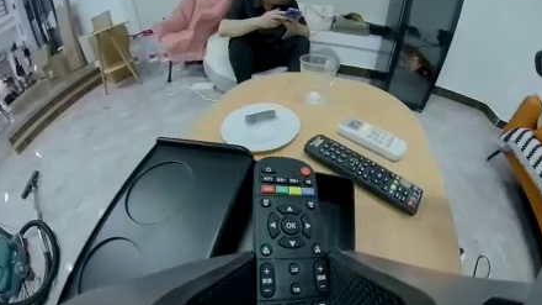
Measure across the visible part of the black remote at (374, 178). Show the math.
Real size: about 19.0 cm
Opposite edges: (308, 141), (419, 203)
Apparent size = sqrt((419 - 308)^2 + (203 - 141)^2) = 127 px
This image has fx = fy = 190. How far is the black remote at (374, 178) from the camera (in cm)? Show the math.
Depth = focal length * real size / apparent size = 190 * 19.0 / 127 = 28.4 cm
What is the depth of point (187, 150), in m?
0.218
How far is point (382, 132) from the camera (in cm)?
32.9
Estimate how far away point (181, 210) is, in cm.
16.4
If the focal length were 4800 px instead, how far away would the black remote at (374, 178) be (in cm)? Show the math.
Depth = focal length * real size / apparent size = 4800 * 19.0 / 127 = 718.1 cm
